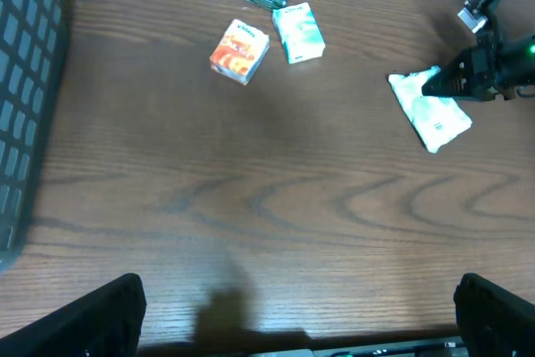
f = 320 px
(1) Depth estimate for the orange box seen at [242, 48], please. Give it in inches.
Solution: 16.5 in
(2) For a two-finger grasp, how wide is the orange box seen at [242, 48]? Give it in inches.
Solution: 2.2 in
